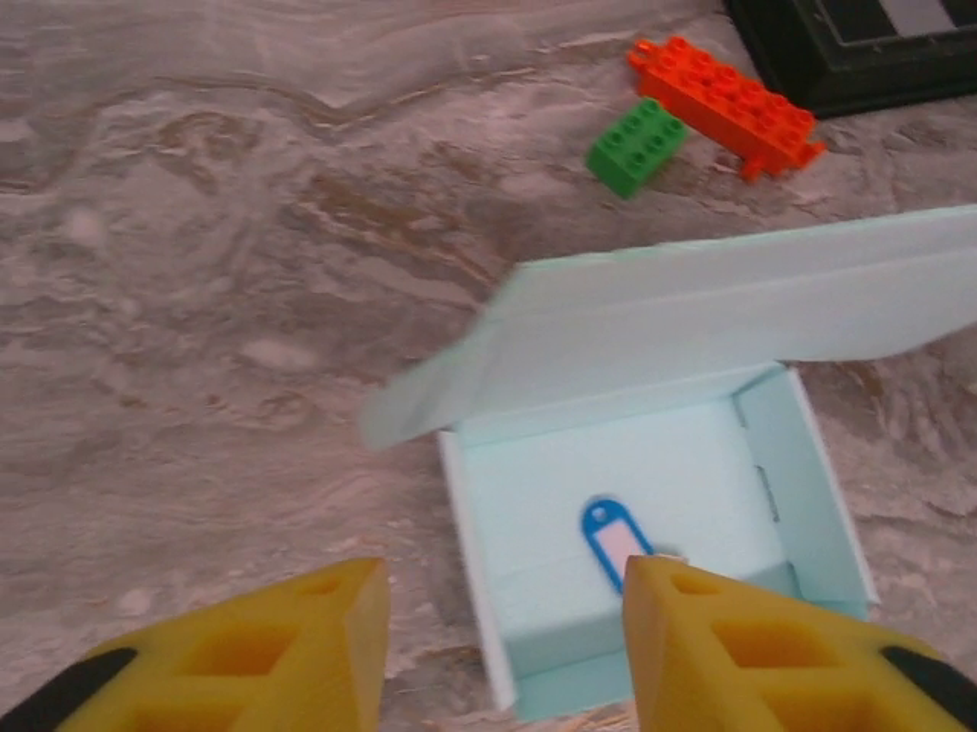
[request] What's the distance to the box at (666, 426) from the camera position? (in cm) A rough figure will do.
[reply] Estimated at 29 centimetres.
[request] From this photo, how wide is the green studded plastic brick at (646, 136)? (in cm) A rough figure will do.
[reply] Just about 3 centimetres.
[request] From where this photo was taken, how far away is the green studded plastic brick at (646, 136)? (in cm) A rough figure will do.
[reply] That's 32 centimetres.
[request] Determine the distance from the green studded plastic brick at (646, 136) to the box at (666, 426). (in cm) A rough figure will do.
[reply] Roughly 15 centimetres in a straight line.
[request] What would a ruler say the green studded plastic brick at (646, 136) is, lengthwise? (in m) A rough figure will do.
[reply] Around 0.05 metres, longest side.
